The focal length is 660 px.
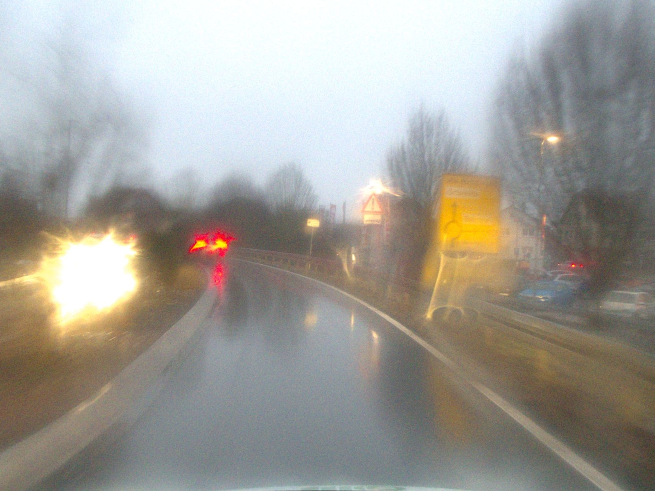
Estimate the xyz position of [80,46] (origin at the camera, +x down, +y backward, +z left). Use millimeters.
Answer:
(-1984, -6861, 2575)

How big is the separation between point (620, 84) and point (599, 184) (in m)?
2.67

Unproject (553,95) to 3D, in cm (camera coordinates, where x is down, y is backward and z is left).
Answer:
(-277, -1279, -436)

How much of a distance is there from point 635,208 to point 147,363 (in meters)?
9.64

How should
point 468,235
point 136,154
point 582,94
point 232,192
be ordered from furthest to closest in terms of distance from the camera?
1. point 232,192
2. point 468,235
3. point 582,94
4. point 136,154

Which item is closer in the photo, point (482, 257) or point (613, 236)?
point (613, 236)

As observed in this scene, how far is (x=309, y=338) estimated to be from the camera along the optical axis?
108 feet

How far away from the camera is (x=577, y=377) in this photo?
7.55m

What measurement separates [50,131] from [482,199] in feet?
34.3

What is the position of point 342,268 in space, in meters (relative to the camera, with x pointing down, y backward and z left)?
(0.70, -21.68, -0.48)

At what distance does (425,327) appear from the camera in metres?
12.3

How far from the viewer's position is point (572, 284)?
1399 centimetres

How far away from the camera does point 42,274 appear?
726cm

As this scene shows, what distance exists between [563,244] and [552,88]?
10.5 feet

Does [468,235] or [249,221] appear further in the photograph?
[249,221]

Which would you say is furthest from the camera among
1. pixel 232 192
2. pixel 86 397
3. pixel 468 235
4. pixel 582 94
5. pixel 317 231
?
pixel 232 192

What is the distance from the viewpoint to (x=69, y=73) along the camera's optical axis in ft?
23.5

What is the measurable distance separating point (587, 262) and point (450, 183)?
11.3 feet

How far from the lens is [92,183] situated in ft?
23.4

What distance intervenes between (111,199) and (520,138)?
1021 cm

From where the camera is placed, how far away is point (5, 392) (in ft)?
18.7

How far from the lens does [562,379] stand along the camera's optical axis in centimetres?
750
